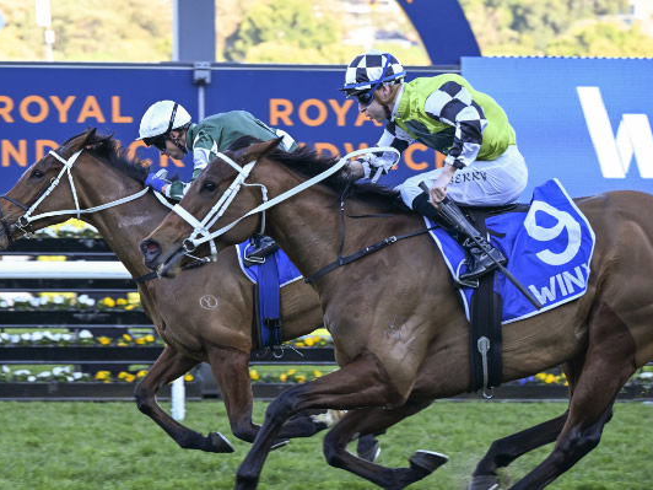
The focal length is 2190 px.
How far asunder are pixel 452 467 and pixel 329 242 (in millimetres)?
2725

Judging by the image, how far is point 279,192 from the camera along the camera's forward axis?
8.45 meters

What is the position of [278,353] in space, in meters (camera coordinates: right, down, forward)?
(-0.24, 0.54, 10.87)

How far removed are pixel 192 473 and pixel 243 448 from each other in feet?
4.01

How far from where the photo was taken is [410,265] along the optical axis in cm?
843

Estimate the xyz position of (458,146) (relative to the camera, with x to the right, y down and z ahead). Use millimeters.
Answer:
(499, -372, 8290)

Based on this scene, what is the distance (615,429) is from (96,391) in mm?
3907

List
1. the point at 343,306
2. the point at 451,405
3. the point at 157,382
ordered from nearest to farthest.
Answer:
the point at 343,306 < the point at 157,382 < the point at 451,405

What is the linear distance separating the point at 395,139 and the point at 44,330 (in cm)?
629

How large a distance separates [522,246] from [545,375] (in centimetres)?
686

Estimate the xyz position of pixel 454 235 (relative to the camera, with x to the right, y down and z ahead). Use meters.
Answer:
(0.51, -0.04, 8.64)

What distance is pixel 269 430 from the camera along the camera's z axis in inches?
316

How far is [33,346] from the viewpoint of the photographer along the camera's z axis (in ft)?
49.1

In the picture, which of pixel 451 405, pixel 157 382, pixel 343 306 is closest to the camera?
pixel 343 306

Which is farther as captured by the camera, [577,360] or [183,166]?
[183,166]

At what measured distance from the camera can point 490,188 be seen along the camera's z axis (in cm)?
888

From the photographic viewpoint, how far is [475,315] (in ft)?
27.6

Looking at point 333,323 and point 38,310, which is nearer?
point 333,323

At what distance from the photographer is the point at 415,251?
336 inches

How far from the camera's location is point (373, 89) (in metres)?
8.66

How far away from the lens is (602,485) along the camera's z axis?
32.8 feet

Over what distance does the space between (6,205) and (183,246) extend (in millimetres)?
3034
